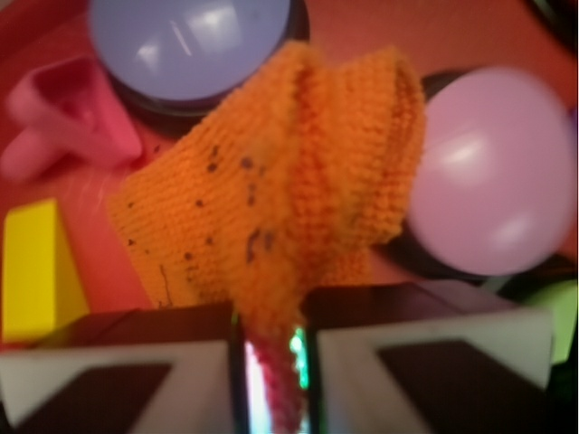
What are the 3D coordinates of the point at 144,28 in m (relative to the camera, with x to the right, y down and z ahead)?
(-0.048, -0.070, 0.103)

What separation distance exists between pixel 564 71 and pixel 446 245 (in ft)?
0.381

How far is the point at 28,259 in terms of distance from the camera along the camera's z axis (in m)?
0.122

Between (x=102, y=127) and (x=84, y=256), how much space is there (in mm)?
56

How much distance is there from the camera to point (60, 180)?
12.7 cm

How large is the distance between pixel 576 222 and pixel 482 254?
7.7 cm

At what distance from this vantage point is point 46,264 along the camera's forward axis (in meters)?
0.121

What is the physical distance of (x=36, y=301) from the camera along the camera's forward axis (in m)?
0.119

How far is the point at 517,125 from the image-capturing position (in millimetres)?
102

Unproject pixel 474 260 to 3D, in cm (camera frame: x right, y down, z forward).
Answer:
(7.6, 1.5, 11.0)

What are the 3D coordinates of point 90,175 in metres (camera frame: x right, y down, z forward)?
(-0.080, -0.020, 0.126)

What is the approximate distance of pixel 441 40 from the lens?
127 mm

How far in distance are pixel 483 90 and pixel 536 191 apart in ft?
0.140

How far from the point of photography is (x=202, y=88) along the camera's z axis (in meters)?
0.105

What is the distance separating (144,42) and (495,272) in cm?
15.8

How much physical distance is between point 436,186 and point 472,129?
24mm

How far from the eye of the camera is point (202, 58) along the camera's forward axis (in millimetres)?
103

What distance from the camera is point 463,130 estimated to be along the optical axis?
4.06 inches
